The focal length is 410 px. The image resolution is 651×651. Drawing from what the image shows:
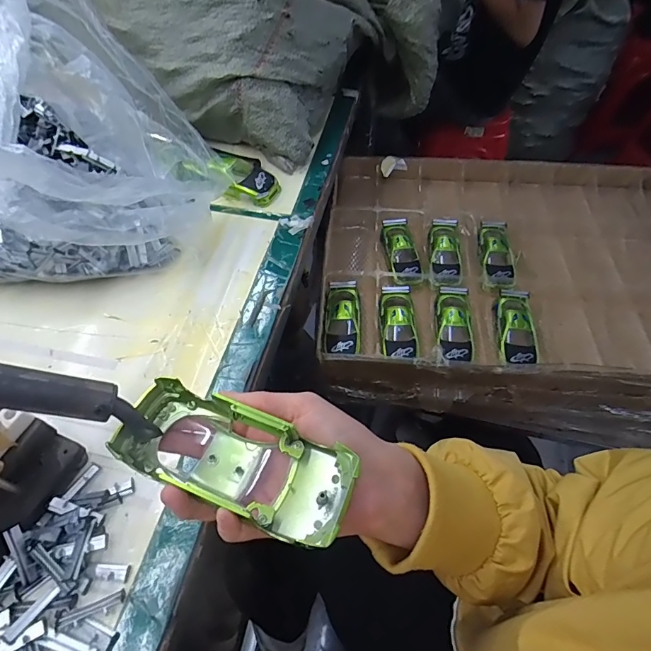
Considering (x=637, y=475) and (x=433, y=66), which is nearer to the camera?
(x=637, y=475)

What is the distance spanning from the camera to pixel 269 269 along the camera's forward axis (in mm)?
479

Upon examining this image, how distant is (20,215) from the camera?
0.346 meters

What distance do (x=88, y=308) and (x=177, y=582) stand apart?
287 mm

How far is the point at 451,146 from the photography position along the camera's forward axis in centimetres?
139.9

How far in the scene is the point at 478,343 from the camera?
24.20 inches

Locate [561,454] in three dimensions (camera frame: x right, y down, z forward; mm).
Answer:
(561, 307, 978)

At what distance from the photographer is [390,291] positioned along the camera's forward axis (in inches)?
24.82

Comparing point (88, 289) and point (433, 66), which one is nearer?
point (88, 289)

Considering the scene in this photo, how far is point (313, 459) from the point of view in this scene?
23.4 centimetres

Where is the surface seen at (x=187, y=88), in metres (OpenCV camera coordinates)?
(-0.179, -0.307, 0.533)

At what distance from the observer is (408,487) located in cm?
23.6

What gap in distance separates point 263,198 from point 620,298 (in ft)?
1.860

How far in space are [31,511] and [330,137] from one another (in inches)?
23.21

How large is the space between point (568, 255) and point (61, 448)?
2.507 ft

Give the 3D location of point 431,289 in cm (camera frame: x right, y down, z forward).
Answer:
(16.3, -5.5, 63.5)

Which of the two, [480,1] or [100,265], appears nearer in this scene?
[100,265]

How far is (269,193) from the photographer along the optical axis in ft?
1.768

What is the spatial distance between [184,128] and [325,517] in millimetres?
458

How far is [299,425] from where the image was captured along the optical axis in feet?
0.774

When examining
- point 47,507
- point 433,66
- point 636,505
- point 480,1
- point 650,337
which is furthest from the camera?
point 480,1

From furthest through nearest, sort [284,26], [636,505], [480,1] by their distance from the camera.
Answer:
[480,1]
[284,26]
[636,505]

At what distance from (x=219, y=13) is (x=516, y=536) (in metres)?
0.625
